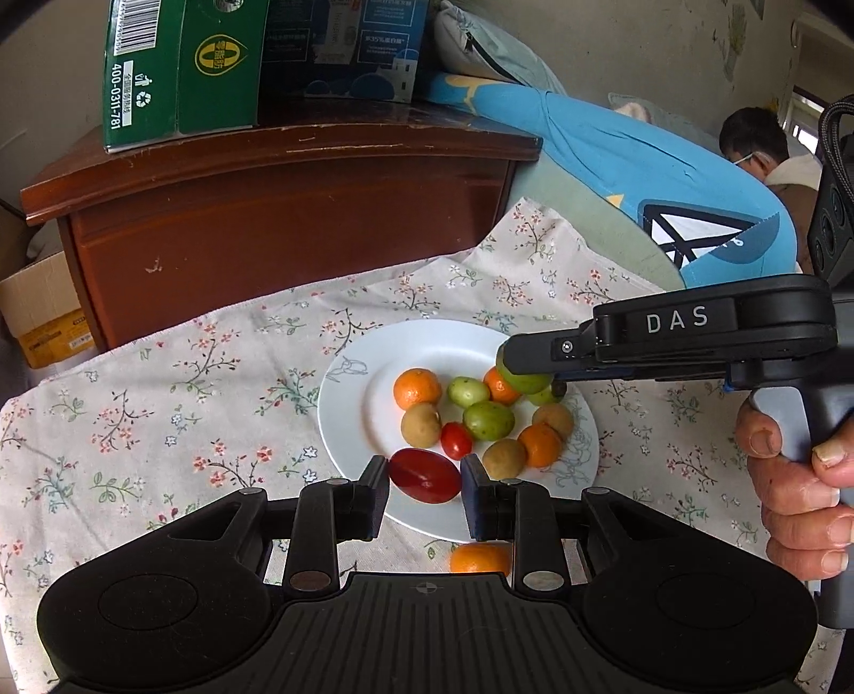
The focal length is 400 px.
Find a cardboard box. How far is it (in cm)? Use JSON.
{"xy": [357, 49], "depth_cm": 39.4}
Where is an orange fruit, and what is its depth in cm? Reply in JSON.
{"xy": [416, 386], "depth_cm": 26.7}
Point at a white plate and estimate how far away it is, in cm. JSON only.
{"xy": [360, 415], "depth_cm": 26.4}
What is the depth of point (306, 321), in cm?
32.6
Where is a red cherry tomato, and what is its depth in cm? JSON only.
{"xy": [455, 439], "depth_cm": 25.1}
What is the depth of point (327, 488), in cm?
9.9
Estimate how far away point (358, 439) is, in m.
0.248
